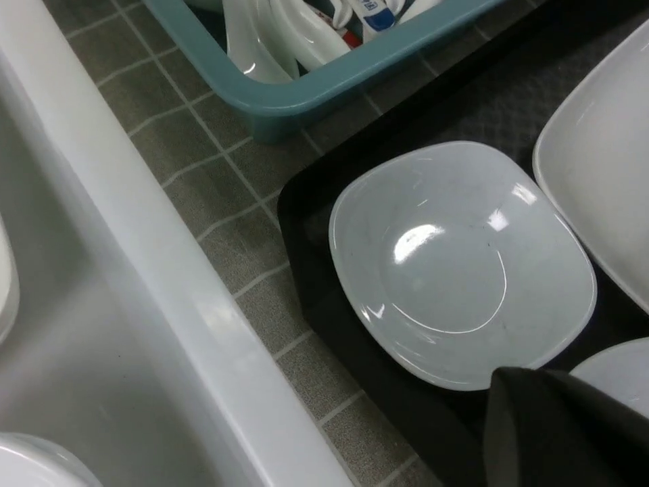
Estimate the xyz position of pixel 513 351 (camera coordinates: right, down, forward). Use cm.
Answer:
(9.2, 5.3, 30.1)

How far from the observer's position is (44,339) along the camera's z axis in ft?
0.972

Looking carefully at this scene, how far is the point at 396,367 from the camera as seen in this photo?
0.945ft

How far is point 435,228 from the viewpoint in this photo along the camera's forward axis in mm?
338

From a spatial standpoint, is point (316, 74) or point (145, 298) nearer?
point (145, 298)

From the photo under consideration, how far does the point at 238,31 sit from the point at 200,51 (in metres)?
0.091

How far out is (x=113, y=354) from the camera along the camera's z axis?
0.298m

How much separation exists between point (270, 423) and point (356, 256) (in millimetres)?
157

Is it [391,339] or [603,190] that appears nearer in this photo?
[391,339]

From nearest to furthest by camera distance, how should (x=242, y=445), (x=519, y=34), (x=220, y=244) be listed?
(x=242, y=445) → (x=220, y=244) → (x=519, y=34)

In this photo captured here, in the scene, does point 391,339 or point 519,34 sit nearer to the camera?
point 391,339

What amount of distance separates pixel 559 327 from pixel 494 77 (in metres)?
0.171

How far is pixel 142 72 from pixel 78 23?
5.3cm

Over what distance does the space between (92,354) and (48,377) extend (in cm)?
2.2

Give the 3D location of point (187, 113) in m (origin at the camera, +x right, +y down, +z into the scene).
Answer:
(-0.080, -0.076, 0.357)

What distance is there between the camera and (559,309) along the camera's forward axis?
1.016 feet

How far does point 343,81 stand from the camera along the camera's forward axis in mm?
273

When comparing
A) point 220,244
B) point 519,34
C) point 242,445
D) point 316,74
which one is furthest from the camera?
point 519,34

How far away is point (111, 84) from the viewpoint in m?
0.358

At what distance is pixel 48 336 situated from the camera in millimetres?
297

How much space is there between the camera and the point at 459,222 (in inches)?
13.43

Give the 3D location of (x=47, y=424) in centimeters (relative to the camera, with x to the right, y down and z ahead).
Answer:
(-12.9, 8.5, 28.2)

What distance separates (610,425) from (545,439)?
0.037 ft
